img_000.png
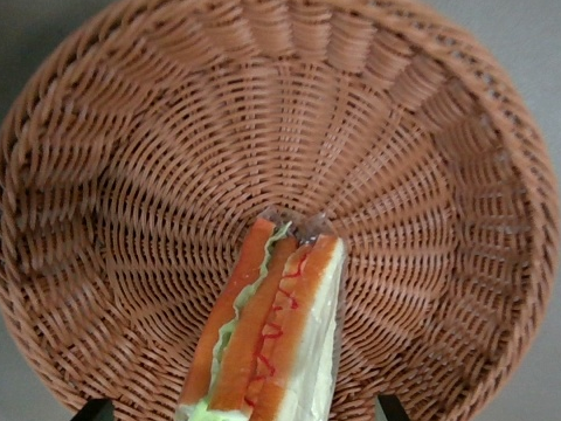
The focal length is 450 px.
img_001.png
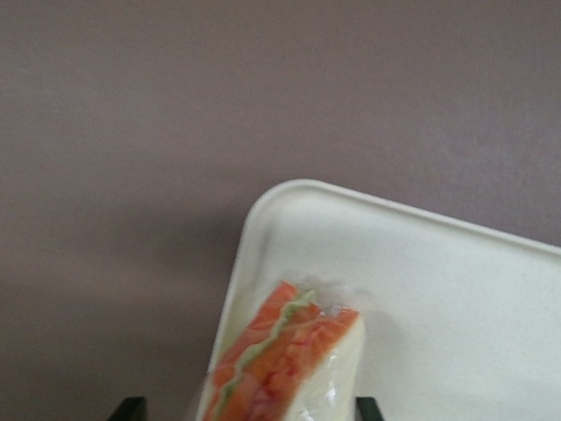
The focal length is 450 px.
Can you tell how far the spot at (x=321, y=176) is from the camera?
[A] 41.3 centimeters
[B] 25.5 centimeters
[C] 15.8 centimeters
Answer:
B
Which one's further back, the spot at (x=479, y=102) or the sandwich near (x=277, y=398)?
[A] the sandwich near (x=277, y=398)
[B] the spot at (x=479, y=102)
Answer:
B
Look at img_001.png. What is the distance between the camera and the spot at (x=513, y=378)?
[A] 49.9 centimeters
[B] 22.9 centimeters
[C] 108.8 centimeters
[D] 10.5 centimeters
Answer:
B
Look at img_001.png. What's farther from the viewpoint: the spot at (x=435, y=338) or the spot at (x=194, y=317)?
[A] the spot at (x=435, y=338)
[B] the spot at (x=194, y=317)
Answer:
B
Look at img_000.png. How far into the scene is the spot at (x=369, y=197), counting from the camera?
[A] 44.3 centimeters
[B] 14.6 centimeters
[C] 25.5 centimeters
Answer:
C
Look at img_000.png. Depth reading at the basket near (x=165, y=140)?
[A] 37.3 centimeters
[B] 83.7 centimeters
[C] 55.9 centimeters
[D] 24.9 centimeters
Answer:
D
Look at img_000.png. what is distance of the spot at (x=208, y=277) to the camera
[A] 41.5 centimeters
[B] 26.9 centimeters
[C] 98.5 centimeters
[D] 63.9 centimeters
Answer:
B
